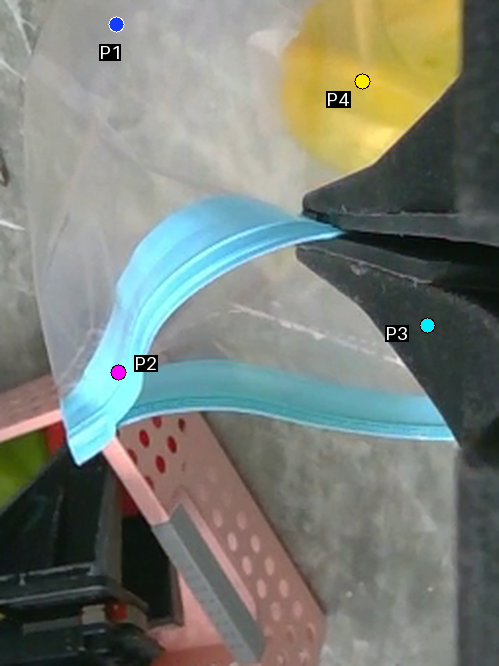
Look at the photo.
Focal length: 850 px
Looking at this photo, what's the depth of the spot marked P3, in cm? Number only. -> 9.0
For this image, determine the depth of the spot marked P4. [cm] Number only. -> 24.6
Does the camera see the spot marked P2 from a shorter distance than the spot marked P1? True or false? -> true
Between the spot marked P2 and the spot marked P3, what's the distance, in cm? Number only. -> 7.1
